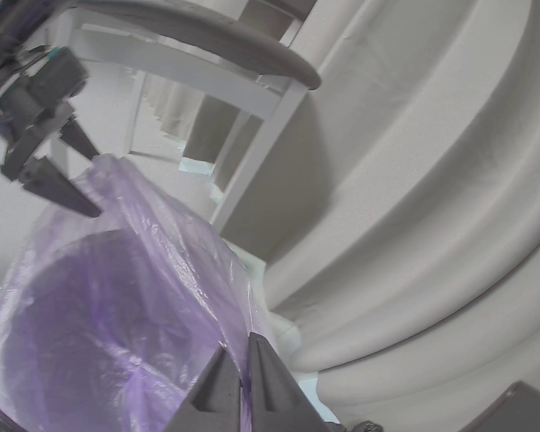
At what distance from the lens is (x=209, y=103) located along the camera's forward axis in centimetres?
61.8

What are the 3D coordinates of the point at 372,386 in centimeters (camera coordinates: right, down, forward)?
(19.5, 29.4, 26.0)

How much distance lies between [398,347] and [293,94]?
425 mm

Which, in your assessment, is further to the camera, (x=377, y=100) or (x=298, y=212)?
(x=298, y=212)

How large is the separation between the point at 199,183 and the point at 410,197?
0.649 m

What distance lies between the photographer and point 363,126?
1.097 feet

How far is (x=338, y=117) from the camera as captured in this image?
0.335m

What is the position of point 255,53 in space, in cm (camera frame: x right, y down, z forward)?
(-1.2, -19.1, 19.6)

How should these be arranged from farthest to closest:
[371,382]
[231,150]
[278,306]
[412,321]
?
[231,150]
[278,306]
[371,382]
[412,321]

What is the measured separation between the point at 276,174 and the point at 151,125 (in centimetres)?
80.0

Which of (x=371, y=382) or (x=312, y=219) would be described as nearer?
(x=371, y=382)

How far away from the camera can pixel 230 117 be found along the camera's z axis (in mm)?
664

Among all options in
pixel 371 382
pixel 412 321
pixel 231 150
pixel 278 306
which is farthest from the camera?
pixel 231 150

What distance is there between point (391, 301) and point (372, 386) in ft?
0.535

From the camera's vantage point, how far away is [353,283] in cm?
34.9

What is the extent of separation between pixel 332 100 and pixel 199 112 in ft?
1.637

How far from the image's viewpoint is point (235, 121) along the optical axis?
670mm

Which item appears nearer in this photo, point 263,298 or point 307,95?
point 307,95

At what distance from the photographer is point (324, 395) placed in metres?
0.319

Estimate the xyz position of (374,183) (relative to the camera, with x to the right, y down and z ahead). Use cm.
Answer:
(17.4, -5.5, 31.3)

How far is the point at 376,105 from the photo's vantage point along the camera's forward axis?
31.2 cm

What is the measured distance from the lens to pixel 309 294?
385 millimetres

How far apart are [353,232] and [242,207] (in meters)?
0.257
